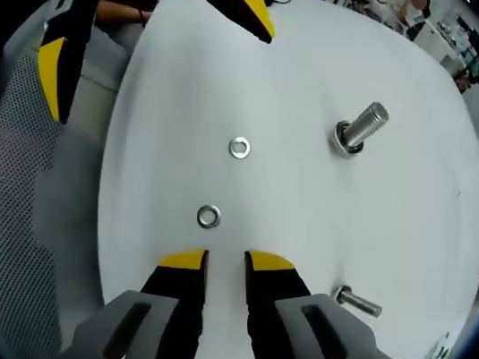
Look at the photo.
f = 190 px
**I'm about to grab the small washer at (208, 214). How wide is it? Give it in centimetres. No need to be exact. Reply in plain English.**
Edge to edge, the small washer at (208, 214) spans 2 cm.

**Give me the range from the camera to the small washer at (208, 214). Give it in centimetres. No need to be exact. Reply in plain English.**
The range from the camera to the small washer at (208, 214) is 15 cm.

